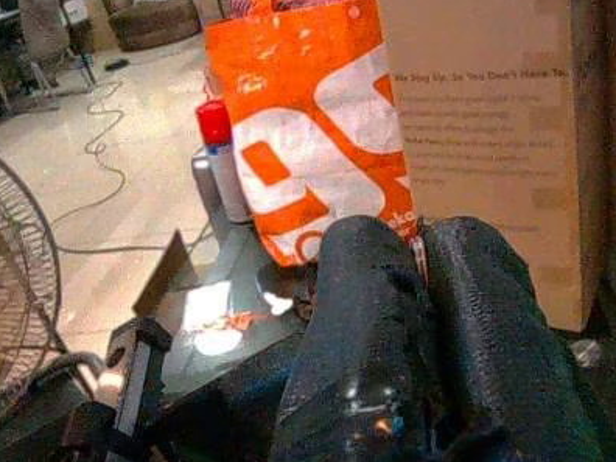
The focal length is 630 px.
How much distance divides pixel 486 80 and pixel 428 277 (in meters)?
0.462

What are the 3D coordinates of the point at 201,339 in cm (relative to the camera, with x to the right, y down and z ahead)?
(-12.2, 12.5, 74.6)

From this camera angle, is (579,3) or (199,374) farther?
(199,374)

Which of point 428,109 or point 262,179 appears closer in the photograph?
point 428,109

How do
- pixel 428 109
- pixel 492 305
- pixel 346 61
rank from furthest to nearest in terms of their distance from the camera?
pixel 346 61, pixel 428 109, pixel 492 305

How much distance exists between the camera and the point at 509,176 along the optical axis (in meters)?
0.531

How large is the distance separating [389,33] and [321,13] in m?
0.147

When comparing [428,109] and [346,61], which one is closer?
[428,109]

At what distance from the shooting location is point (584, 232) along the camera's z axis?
0.530 meters

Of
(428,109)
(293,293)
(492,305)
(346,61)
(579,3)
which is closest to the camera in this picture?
(492,305)

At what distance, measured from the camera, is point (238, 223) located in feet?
3.031

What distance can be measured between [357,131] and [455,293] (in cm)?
64.0

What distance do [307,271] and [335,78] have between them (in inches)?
9.88

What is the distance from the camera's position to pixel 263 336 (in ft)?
2.365

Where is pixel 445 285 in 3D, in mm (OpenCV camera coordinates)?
(17, 7, 76)

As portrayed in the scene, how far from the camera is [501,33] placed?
0.478m

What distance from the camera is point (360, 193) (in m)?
0.728

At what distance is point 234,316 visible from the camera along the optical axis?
2.511 ft

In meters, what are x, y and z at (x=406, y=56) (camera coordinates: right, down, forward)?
(0.088, -0.155, 0.540)

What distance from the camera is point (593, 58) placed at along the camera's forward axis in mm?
505

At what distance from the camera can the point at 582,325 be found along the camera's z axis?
560 mm

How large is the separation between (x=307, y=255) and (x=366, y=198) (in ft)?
0.372

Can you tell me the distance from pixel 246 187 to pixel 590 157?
419mm
